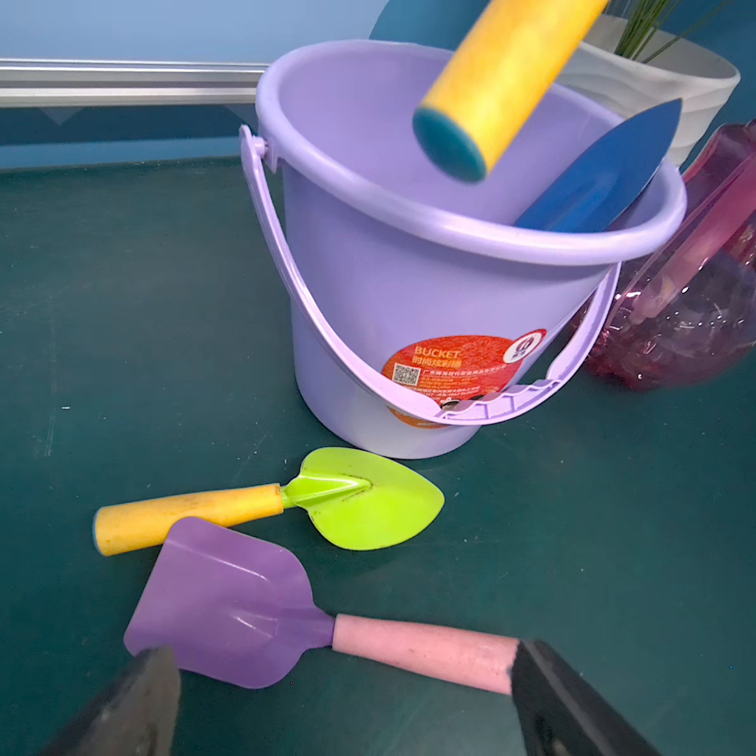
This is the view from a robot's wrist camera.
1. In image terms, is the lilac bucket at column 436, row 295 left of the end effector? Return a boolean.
false
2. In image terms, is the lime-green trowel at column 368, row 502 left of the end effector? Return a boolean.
false
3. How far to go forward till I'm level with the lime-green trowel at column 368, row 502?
13.7cm
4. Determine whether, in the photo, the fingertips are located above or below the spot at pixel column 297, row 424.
below
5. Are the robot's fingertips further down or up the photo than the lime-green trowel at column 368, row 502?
down
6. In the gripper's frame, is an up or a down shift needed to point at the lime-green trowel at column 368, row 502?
down
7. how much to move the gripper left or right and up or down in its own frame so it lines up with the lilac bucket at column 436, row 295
right: 3.6cm / up: 5.0cm
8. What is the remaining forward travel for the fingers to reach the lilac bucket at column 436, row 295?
10.8cm
